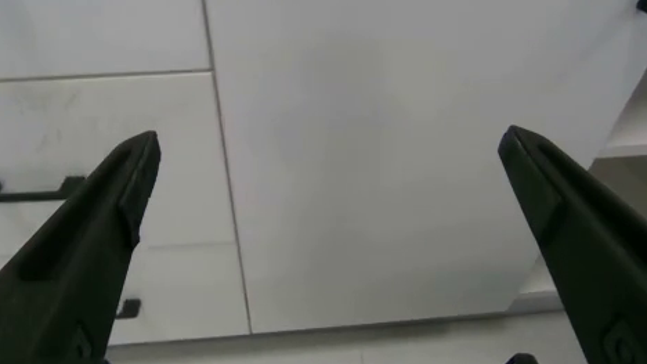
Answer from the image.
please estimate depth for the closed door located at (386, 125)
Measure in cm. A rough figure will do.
Around 43 centimeters
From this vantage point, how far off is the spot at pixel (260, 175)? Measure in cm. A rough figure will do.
Around 45 centimeters
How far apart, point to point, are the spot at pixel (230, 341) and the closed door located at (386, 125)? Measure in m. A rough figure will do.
Around 0.49 meters
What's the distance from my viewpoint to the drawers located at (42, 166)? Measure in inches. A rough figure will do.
Around 16 inches
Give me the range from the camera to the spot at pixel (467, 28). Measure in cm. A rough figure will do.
Around 37 centimeters
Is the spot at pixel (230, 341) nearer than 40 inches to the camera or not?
Yes
